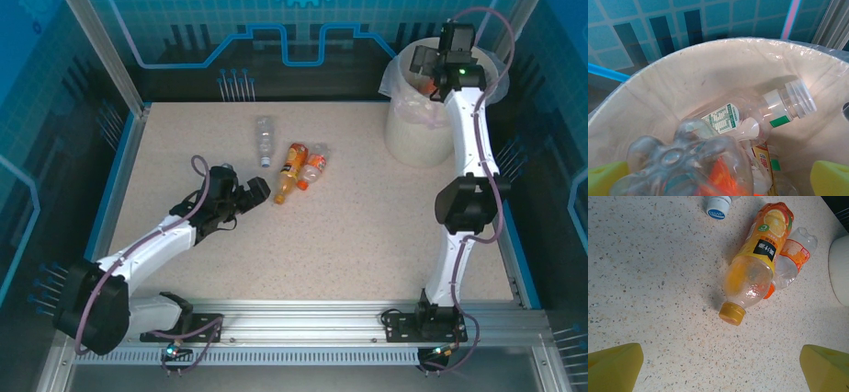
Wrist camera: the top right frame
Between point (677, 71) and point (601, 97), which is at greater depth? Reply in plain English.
My answer is point (601, 97).

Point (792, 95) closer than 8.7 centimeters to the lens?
no

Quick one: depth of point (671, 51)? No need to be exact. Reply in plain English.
The camera is 27 centimeters from point (671, 51).

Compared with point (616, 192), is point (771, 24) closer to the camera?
no

